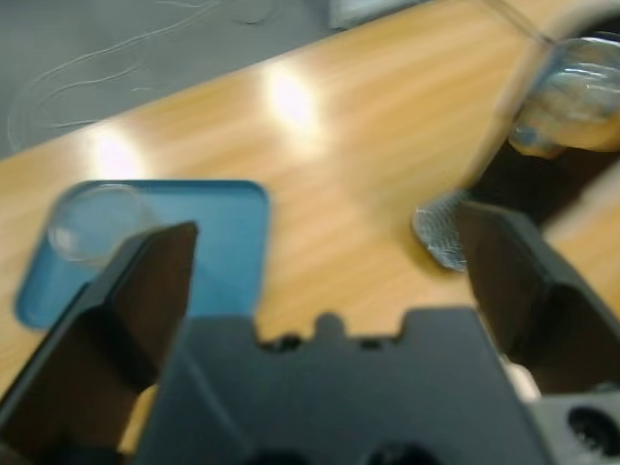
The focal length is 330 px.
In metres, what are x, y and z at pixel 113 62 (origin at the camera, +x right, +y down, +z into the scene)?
(-0.999, -0.866, 1.749)

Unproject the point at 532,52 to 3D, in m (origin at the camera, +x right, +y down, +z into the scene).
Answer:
(0.318, -0.257, 0.462)

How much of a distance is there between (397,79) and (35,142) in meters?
1.73

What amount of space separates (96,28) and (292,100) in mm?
2116

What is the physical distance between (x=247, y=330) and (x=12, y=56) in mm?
2619

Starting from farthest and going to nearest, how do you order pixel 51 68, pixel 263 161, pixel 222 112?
pixel 51 68 → pixel 222 112 → pixel 263 161

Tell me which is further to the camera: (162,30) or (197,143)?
(162,30)

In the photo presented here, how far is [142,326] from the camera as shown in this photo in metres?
0.08

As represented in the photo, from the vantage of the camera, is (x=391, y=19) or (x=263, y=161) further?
(x=391, y=19)

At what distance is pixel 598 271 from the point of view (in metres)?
0.31

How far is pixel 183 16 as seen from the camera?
1.91m

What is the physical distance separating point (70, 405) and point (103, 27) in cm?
245.3

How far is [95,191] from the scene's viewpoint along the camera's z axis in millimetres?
385

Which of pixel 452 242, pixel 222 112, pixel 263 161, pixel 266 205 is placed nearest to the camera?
pixel 452 242

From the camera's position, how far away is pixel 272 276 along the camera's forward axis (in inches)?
13.04

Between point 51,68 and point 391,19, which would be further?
point 51,68

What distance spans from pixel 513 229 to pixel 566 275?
0.02 m

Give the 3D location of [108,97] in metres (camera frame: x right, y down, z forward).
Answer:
(-0.957, -0.643, 1.629)

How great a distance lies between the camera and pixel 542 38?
0.47 m

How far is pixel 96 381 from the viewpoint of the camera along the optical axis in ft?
0.24

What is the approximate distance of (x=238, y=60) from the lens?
1693mm

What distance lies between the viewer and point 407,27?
505 millimetres

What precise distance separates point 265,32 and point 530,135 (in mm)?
1888
